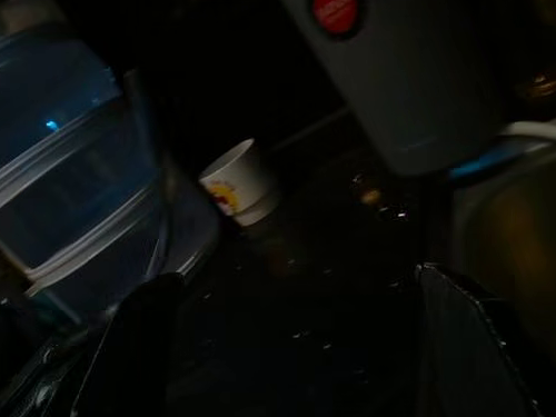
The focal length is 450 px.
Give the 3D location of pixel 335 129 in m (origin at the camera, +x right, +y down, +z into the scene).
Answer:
(0.066, -0.092, 0.521)

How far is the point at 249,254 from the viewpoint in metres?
0.477

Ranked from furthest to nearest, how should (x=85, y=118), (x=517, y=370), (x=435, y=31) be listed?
(x=85, y=118) > (x=435, y=31) > (x=517, y=370)

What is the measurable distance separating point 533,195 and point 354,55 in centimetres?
17.8

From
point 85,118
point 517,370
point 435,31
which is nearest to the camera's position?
point 517,370

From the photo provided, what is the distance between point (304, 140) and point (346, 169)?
0.069 m

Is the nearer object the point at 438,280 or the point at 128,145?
the point at 438,280

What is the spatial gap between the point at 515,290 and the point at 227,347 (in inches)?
9.06

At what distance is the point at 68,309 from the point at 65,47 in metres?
0.306

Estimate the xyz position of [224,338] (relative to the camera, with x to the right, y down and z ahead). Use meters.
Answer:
(-0.044, 0.105, 0.359)

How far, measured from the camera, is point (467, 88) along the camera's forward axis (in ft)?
1.140

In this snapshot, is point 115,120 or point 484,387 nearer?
point 484,387

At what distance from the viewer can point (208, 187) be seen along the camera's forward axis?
0.528m

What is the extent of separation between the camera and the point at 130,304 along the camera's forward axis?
9.0cm

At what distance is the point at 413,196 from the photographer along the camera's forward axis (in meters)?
0.371

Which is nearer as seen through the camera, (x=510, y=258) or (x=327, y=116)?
(x=510, y=258)

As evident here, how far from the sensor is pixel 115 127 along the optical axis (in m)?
0.497

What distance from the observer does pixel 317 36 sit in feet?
1.154

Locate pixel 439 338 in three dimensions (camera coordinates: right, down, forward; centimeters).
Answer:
(3.4, 2.7, 9.4)

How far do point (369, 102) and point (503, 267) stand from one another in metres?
0.168

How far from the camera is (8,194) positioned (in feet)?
1.511

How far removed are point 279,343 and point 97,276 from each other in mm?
291

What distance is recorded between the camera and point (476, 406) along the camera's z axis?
0.077 m
